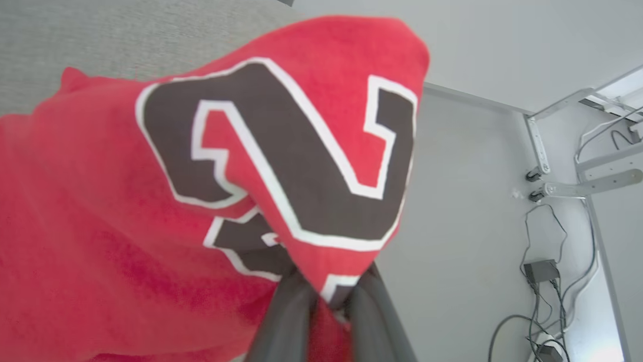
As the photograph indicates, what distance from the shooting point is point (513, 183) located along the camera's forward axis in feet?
2.51

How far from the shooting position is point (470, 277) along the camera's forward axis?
2.102 ft

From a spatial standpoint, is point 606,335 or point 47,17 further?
point 606,335

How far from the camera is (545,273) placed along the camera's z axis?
681 mm

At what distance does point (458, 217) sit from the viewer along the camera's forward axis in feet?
2.26

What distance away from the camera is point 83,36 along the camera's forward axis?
0.23 meters

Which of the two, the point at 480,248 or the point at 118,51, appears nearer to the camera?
the point at 118,51

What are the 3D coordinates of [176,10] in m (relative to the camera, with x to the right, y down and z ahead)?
(-0.133, -0.156, 0.262)

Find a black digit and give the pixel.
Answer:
(277, 144)

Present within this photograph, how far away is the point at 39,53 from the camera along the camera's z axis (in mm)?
211

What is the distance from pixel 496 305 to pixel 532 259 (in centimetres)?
16.3

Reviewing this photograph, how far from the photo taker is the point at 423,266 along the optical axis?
24.55 inches

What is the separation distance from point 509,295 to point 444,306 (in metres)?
0.17

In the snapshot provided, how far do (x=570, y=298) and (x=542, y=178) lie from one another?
30.4 cm

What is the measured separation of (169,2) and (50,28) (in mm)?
95

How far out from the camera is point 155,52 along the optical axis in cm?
24.4

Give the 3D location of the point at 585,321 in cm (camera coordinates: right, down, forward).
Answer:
(65.0, 34.5, 69.1)

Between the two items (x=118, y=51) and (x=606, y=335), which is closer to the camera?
(x=118, y=51)
